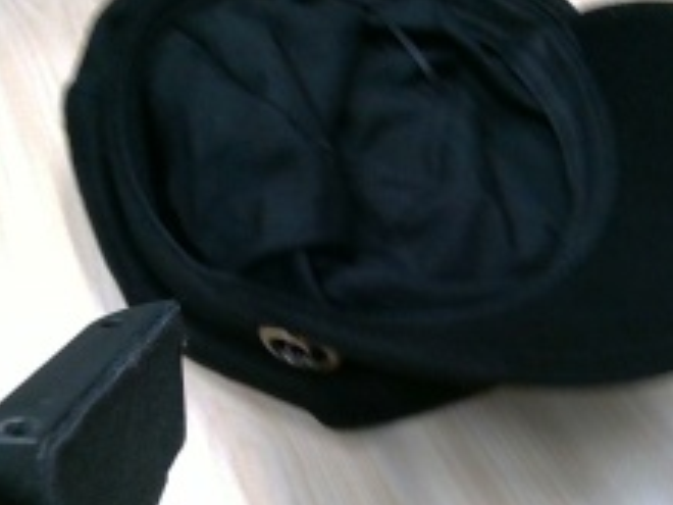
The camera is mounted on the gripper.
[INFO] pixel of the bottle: no bottle in view
